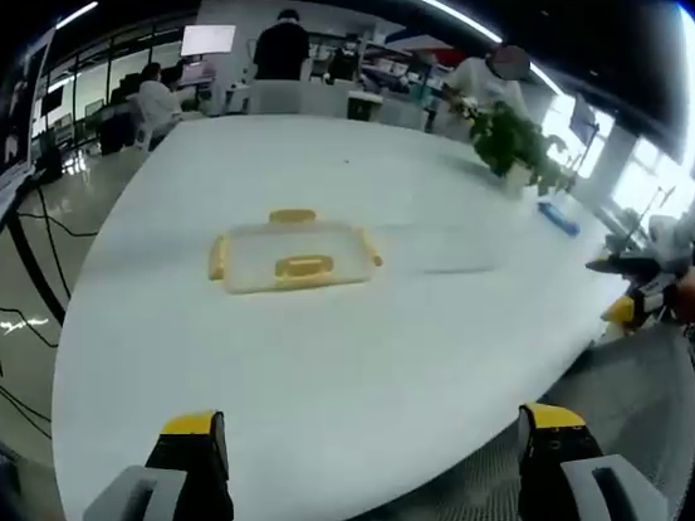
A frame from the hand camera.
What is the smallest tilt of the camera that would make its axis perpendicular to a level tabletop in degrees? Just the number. 51
